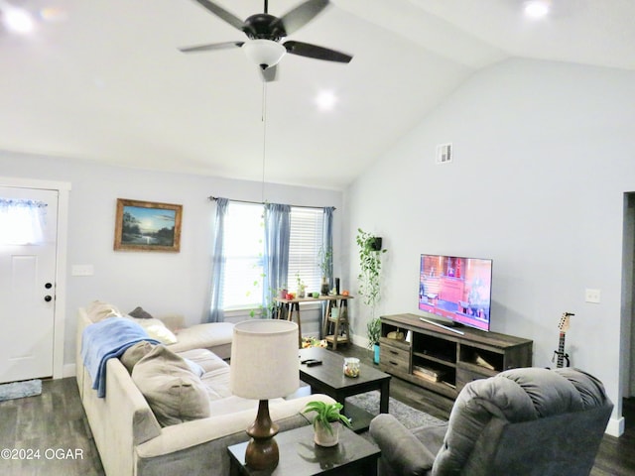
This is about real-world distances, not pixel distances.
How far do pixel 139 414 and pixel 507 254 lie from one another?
3.65m

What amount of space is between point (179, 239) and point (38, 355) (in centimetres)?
190

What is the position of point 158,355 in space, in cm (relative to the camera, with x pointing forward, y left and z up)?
(214, 89, -66)

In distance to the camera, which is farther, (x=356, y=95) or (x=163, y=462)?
(x=356, y=95)

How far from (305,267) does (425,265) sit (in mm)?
2148

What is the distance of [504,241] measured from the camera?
13.2 feet

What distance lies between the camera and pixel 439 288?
4.30 meters

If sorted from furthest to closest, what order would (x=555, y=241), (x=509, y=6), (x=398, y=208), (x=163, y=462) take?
(x=398, y=208) > (x=555, y=241) > (x=509, y=6) > (x=163, y=462)

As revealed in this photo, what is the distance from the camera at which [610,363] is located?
3174 mm

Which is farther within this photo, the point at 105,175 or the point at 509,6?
the point at 105,175

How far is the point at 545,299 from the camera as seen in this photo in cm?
364

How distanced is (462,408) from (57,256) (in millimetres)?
4337

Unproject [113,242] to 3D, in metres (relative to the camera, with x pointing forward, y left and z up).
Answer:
(4.46, 2.38, -0.05)

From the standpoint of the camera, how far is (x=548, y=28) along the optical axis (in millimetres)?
2715

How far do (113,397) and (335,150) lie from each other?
3981mm

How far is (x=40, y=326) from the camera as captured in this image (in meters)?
4.08

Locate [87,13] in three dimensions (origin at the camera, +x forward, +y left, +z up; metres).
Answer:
(2.83, 1.70, 1.66)

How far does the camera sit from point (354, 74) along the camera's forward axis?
3.94 meters

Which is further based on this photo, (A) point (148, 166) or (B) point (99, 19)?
(A) point (148, 166)

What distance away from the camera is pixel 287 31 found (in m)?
2.15

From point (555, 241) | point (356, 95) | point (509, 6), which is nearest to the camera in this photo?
point (509, 6)

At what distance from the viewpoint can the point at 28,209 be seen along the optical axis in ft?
13.1

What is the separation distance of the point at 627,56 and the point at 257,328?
128 inches
